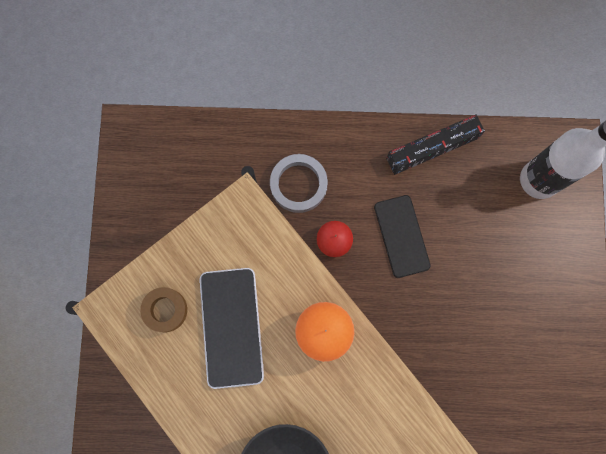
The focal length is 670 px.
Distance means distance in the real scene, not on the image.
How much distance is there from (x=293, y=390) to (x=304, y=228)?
42.8 cm

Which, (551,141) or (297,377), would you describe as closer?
(297,377)

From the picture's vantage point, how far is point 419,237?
48.56 inches

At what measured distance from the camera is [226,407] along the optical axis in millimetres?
866

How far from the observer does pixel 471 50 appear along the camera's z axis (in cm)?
213.2

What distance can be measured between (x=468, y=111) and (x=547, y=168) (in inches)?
39.60

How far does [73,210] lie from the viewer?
6.682ft

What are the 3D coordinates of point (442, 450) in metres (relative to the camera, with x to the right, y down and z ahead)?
(0.177, 0.285, 0.858)

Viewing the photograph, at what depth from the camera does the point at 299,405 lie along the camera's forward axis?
86.7 cm

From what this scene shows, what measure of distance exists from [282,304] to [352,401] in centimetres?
15.4

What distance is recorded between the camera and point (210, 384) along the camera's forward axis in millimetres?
864

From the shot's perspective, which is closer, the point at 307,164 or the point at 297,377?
the point at 297,377

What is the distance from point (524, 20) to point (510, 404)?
1411 millimetres

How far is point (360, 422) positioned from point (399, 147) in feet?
1.783

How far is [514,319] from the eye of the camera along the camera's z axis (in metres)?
1.216

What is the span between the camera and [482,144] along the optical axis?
127.4cm

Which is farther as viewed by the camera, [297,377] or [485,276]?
[485,276]

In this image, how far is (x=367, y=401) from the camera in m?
0.868

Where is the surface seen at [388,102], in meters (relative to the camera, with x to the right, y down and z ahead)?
(0.268, -0.389, 2.100)

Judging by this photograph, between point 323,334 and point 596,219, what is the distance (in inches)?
27.23

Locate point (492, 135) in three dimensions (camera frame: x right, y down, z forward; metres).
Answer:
(0.360, -0.174, 1.277)
